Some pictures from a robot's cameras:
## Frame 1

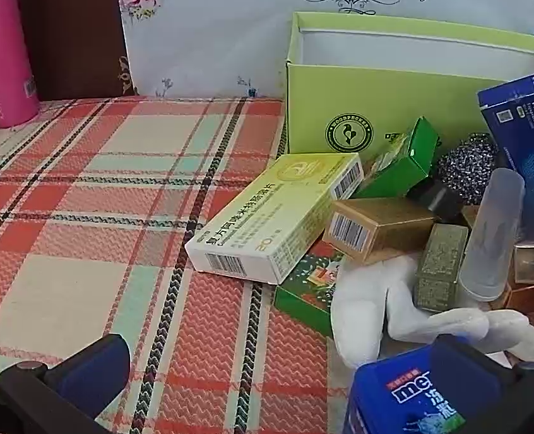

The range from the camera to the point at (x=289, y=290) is twenty-five centimetres.
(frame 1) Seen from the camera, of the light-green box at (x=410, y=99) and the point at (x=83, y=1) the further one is the point at (x=83, y=1).
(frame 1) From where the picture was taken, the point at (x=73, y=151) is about forty centimetres away.
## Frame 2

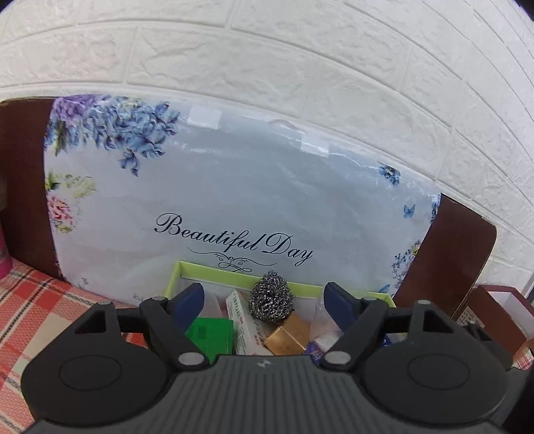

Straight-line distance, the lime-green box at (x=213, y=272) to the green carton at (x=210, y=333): eight centimetres.
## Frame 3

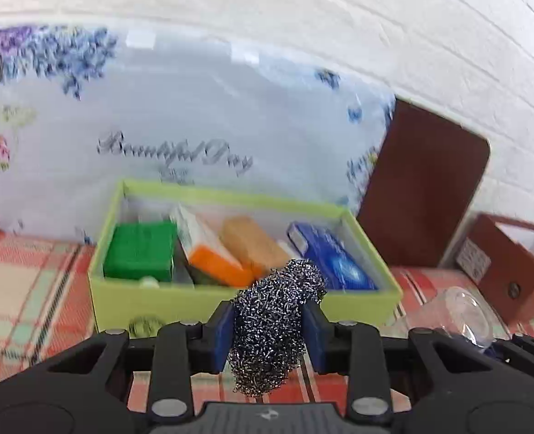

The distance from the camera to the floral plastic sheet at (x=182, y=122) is thirty-three centimetres.
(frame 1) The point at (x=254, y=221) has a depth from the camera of twenty-eight centimetres.
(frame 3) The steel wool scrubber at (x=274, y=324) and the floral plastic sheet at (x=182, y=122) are twenty-six centimetres apart.
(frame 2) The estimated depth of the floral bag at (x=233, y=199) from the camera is twenty-four centimetres.
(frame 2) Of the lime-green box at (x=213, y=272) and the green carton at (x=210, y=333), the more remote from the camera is the lime-green box.
